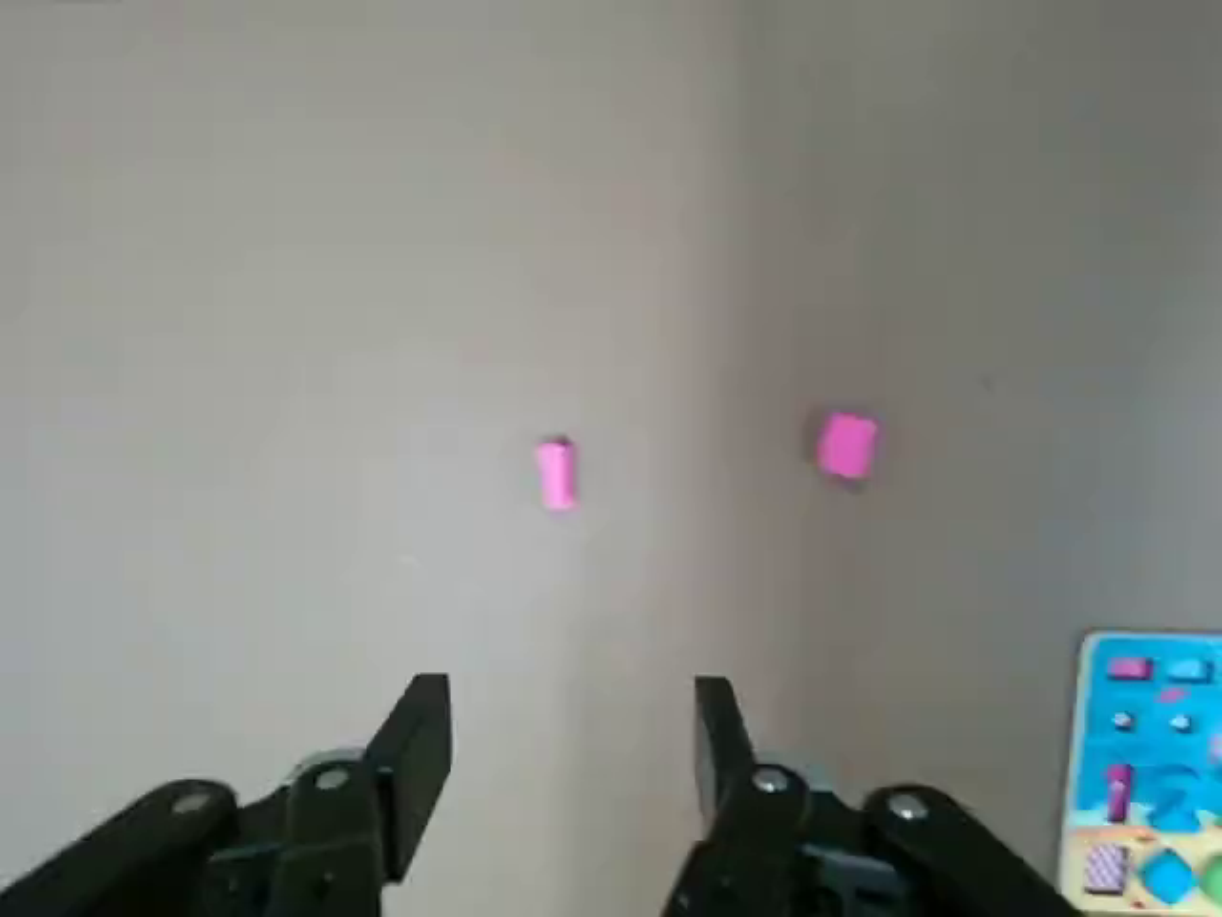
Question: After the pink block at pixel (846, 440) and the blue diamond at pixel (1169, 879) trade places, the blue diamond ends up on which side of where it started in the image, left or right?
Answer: left

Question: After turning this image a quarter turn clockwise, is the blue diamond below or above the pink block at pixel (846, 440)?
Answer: below

